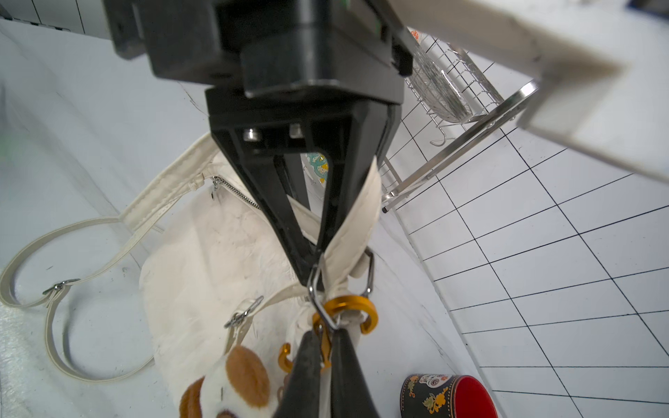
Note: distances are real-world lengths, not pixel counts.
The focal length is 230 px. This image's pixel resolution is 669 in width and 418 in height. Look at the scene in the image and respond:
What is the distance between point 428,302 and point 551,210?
0.995 ft

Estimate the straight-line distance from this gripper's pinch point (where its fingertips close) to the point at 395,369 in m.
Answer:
0.442

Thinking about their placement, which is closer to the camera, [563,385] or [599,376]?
[599,376]

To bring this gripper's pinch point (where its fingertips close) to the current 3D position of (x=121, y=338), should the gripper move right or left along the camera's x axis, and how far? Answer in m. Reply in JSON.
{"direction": "left", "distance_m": 0.247}

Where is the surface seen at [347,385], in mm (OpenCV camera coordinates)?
(6, 46, 65)

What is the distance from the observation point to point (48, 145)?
0.331 meters

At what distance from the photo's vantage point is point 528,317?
48.9 centimetres

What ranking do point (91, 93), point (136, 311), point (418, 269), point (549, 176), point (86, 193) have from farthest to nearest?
point (418, 269) → point (549, 176) → point (91, 93) → point (86, 193) → point (136, 311)

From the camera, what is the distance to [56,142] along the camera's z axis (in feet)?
1.107

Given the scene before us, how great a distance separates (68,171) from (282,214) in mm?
404

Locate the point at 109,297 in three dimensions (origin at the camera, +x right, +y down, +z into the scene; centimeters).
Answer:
(-27.1, 10.4, 29.4)

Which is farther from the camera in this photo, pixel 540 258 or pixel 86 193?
pixel 540 258

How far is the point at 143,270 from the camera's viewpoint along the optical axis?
309mm

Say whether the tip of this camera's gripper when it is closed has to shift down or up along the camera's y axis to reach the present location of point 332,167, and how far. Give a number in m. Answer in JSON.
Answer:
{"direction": "up", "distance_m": 0.065}

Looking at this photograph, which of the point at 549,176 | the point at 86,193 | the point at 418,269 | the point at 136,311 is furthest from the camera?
the point at 418,269

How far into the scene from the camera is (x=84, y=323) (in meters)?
0.274

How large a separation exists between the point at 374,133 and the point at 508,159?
549 millimetres

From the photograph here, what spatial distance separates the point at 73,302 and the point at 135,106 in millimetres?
315

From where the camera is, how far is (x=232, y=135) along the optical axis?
98mm

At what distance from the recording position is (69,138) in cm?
34.8

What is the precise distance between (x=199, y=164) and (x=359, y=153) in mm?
93

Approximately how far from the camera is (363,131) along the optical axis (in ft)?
0.240

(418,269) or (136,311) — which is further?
(418,269)

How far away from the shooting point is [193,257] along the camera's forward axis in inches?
12.31

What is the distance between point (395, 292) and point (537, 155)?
377 mm

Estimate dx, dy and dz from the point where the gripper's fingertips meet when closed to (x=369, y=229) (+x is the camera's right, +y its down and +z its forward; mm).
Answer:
(18, -43, 3)

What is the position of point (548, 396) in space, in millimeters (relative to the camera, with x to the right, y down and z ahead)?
(451, 352, 470)
